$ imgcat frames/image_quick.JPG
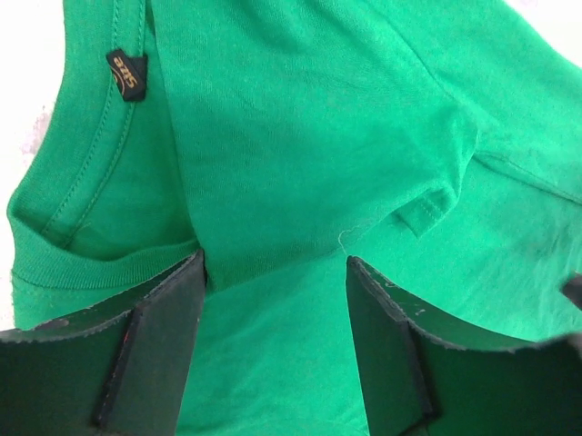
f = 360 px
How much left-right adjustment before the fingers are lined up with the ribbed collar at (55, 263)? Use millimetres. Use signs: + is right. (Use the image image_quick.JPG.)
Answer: -82
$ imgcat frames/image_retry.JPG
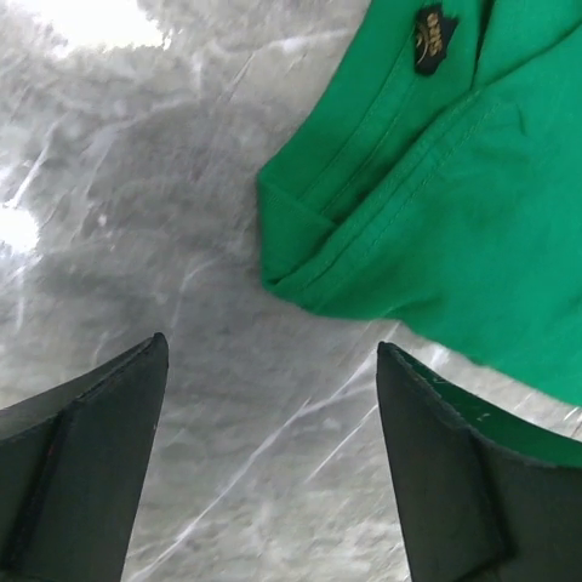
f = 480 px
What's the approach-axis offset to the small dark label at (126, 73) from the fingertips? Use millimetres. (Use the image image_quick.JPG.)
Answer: 44
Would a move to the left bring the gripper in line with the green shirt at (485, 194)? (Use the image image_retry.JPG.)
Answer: No
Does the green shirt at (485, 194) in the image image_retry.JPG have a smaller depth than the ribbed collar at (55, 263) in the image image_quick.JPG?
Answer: No
